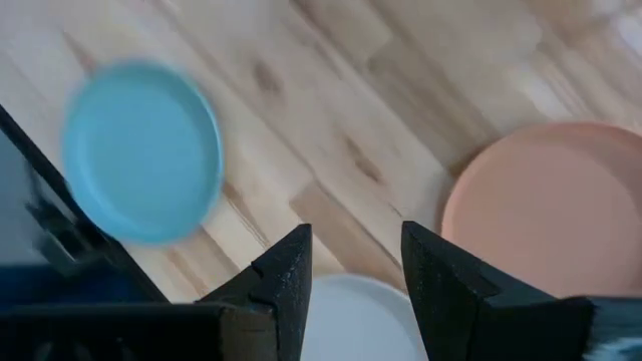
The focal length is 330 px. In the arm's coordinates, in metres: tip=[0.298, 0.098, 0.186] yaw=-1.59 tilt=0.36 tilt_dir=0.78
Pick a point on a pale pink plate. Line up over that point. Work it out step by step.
Pale pink plate: at (543, 214)
Where the gripper would land: (394, 177)
Offset right in the image ≈ 0.127 m
Offset up in the image ≈ -0.029 m
Image right, in the arm's axes = (cos(yaw), sin(yaw)) = (cos(-1.59), sin(-1.59)) = (-0.019, -1.000)
Image up, in the arm's axes = (-sin(yaw), cos(yaw)) = (1.000, -0.019)
Move = offset right * image right + offset up * image up = 0.127 * (-0.019, -1.000) + (-0.029) * (1.000, -0.019) = (-0.031, -0.126) m
Target = tip + move = (0.298, 0.098) + (-0.031, -0.126) = (0.267, -0.028) m
Distance to move = sqrt((-0.031)^2 + (-0.126)^2) = 0.130 m
Lined up before moving (within 0.02 m)? 0.130 >= 0.02, so no
